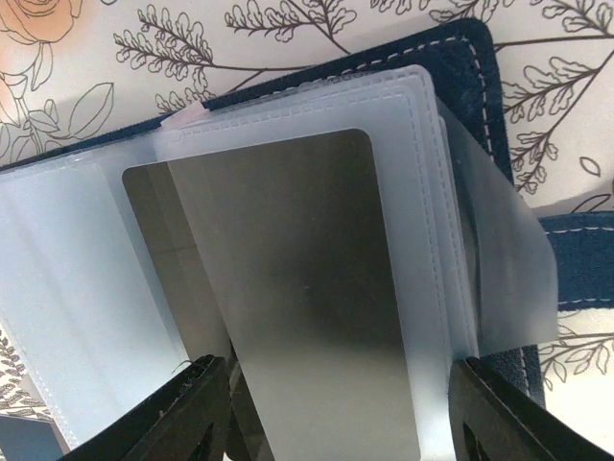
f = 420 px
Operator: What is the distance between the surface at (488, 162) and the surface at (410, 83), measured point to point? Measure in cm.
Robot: 2 centimeters.
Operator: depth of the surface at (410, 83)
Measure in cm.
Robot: 7 centimeters.
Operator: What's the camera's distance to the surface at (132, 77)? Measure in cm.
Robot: 10 centimeters.
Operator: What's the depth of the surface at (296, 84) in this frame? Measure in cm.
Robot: 9 centimeters.
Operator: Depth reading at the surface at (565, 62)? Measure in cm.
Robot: 7 centimeters.
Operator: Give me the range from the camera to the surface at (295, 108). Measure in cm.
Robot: 8 centimeters.
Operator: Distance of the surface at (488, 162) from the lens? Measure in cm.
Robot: 8 centimeters.
